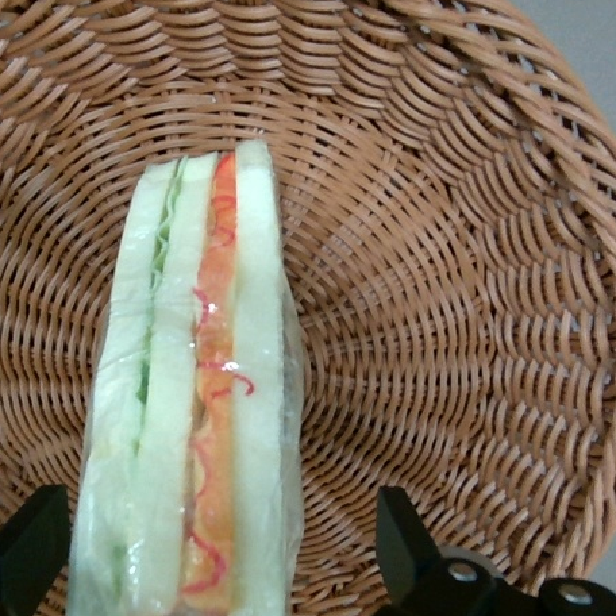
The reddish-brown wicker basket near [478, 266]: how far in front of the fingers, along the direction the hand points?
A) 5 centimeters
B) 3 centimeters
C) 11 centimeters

A)

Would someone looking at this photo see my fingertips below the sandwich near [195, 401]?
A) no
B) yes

B)

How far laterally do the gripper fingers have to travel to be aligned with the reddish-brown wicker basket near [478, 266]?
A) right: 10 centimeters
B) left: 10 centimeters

A)

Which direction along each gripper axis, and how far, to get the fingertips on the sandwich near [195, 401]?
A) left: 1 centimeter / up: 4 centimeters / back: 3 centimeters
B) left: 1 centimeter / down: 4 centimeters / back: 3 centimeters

A)

